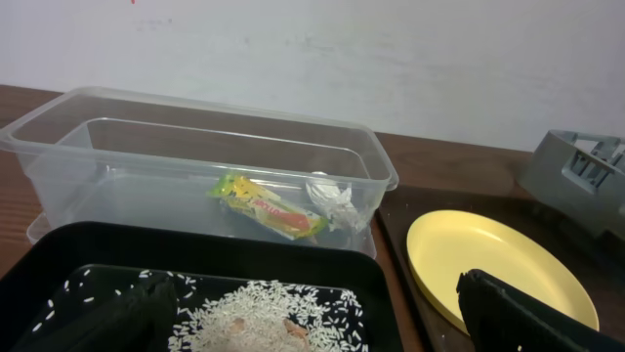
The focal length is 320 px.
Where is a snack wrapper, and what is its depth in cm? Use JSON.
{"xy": [250, 199], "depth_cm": 27.0}
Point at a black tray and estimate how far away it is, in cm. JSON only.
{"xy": [101, 247], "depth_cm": 26.1}
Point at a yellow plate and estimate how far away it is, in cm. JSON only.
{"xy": [461, 242], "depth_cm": 37.9}
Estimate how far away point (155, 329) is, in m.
0.086
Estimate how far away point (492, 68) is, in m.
0.599
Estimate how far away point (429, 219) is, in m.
0.385
